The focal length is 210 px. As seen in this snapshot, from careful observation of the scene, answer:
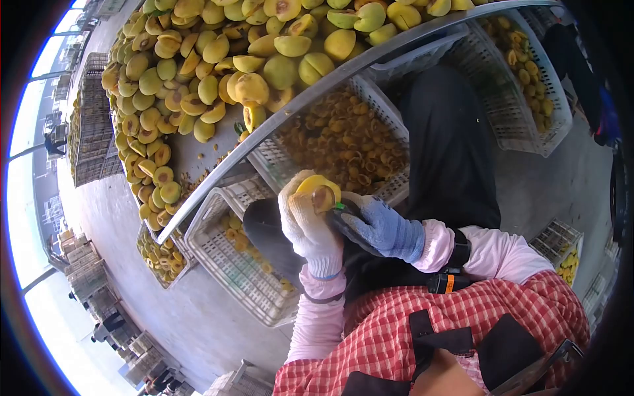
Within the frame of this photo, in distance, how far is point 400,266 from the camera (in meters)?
0.296

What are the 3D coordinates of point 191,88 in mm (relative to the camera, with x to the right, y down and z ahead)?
(-283, -241, 341)

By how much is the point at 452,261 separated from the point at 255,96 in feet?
1.248

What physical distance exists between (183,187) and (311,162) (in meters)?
0.418

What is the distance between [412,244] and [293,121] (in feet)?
2.077

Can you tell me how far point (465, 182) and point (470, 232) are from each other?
2.97 inches

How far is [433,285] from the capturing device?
232 mm

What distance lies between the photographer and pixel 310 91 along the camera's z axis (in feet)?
0.920

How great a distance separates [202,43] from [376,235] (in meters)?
0.451

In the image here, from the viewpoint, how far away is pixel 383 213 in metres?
0.239

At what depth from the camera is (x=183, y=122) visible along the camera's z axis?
34.5cm

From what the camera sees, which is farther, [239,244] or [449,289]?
[239,244]

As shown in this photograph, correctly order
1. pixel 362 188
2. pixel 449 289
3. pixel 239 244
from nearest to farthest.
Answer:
pixel 449 289, pixel 362 188, pixel 239 244

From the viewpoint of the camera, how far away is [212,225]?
805 millimetres

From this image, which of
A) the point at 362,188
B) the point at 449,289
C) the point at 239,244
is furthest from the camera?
the point at 239,244

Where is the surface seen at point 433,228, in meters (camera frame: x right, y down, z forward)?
(0.161, 0.045, 0.249)

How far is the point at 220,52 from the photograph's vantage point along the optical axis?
28.2 centimetres

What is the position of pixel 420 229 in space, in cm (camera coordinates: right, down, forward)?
(13.8, 4.5, 24.7)

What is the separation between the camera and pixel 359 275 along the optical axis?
1.289 ft

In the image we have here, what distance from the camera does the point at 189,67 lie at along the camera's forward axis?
286 millimetres

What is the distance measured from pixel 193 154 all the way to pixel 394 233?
17.88 inches

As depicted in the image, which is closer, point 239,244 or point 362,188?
point 362,188

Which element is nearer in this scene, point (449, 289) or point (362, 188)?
point (449, 289)
